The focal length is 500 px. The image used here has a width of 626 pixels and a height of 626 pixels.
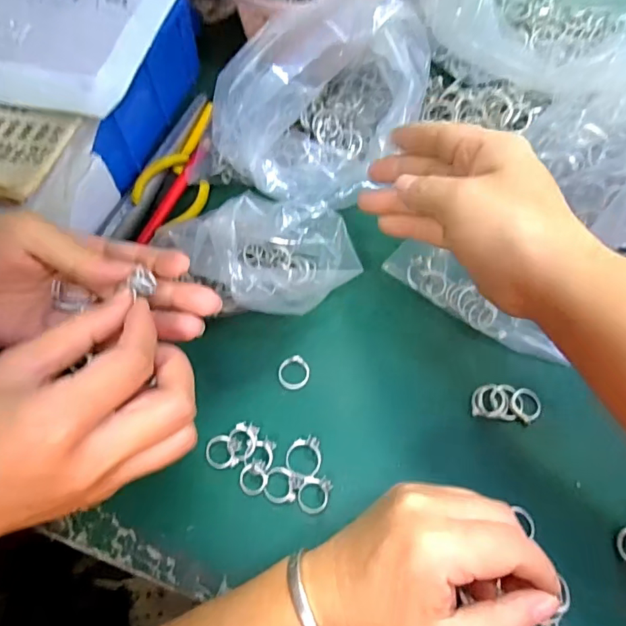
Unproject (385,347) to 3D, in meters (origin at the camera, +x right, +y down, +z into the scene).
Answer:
(0.052, 0.025, 0.362)

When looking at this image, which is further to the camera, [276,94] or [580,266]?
[276,94]

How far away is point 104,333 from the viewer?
22.6 cm

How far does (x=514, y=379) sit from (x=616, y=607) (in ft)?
0.464

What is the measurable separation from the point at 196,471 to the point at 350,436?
0.102m

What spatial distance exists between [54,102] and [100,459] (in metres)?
0.252

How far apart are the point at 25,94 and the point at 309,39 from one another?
0.190 m

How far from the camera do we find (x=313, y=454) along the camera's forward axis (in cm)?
32.0

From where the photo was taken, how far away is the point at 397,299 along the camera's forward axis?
378 millimetres

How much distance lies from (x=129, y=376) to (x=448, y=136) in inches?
7.83

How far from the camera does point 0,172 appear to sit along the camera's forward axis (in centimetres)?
29.5

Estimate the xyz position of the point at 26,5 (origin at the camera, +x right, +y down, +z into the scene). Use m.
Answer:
(-0.206, -0.220, 0.368)

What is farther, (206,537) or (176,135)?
(176,135)

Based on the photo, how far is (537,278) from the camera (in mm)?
224

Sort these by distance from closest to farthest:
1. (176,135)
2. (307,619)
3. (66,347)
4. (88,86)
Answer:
(66,347), (307,619), (88,86), (176,135)

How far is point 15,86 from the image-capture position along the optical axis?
336 mm

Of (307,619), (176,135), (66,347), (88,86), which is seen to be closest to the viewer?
(66,347)

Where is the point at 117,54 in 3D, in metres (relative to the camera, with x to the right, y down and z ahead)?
(-0.133, -0.175, 0.347)

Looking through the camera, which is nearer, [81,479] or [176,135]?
[81,479]

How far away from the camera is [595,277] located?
213 millimetres

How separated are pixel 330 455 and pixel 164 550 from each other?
11.5 centimetres

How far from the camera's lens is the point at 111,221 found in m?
0.380

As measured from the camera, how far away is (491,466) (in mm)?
320
